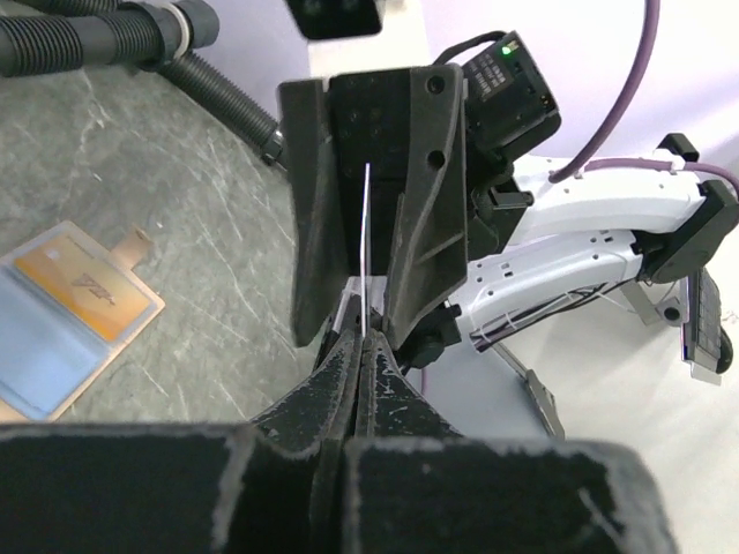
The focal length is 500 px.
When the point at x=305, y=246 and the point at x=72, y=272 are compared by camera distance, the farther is the point at x=72, y=272.
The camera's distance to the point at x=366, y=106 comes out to 23.4 centimeters.
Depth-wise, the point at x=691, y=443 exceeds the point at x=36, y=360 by 87.3 centimeters.
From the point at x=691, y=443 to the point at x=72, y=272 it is 138.8 centimeters.
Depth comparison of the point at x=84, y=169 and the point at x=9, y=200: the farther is the point at x=84, y=169.
